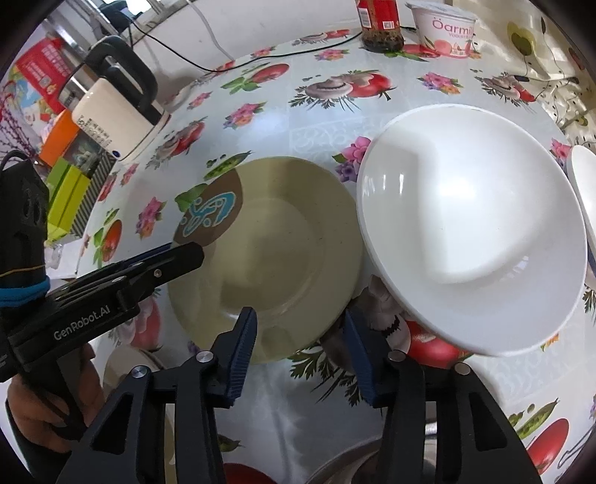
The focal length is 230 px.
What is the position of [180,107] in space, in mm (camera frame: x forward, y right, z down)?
(343, -232, -289)

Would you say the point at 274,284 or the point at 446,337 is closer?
the point at 446,337

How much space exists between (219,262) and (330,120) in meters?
0.164

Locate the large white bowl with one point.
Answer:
(473, 227)

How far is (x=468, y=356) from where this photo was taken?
0.098m

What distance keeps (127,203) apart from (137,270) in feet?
0.825

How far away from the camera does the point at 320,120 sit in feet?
0.642

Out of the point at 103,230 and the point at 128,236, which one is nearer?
the point at 128,236

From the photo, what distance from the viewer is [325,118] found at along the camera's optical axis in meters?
0.195

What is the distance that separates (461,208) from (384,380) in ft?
0.314

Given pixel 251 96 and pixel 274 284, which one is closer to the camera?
pixel 274 284

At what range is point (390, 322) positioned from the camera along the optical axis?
122 millimetres

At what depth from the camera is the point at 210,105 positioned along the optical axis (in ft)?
0.953

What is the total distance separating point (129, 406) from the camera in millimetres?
49

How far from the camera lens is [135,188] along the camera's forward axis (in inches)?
10.90

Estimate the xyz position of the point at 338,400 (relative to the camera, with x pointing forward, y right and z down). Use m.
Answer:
(0.116, 0.024, 0.088)

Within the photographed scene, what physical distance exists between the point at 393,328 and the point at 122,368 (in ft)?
0.732

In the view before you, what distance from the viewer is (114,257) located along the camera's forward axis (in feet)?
0.784
